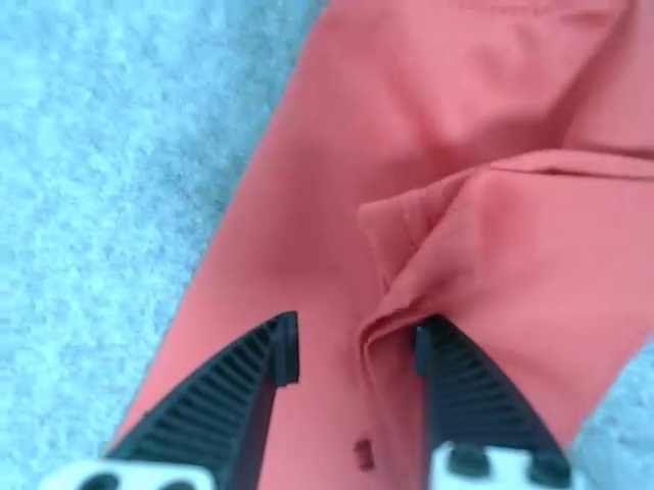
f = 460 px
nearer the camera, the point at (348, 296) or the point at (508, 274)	the point at (508, 274)
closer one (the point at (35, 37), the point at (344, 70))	the point at (344, 70)
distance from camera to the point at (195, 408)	0.092 m
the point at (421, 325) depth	0.123 m
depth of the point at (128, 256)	0.176 m
